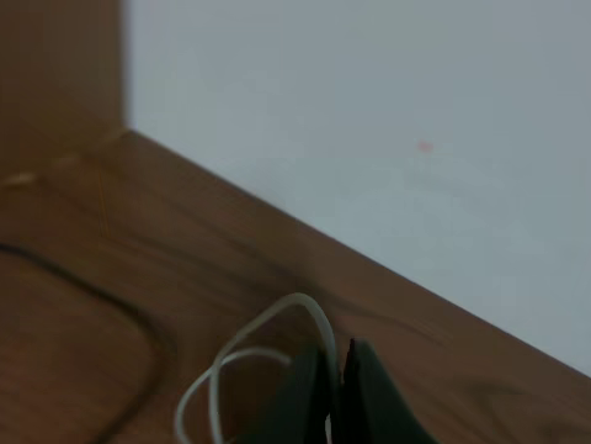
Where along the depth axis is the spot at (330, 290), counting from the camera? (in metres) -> 0.445 metres
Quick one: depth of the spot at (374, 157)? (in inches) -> 16.2 inches
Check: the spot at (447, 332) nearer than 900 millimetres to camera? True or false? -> true
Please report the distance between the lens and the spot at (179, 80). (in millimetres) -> 475 millimetres
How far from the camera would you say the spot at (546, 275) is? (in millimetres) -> 391 millimetres
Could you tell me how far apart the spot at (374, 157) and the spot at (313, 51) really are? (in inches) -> 4.7 inches
